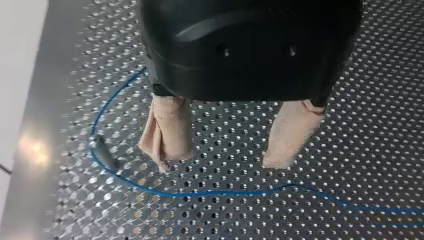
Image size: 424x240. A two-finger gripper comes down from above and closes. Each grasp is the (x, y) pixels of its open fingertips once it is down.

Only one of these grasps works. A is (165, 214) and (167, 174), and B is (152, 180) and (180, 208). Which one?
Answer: A

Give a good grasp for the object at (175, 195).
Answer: [[163, 204], [168, 183]]

